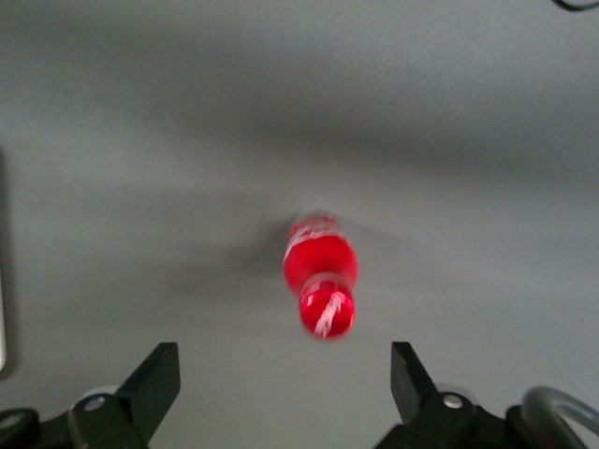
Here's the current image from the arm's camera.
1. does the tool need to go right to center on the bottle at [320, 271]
yes
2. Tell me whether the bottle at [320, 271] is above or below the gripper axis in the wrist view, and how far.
0.8 inches up
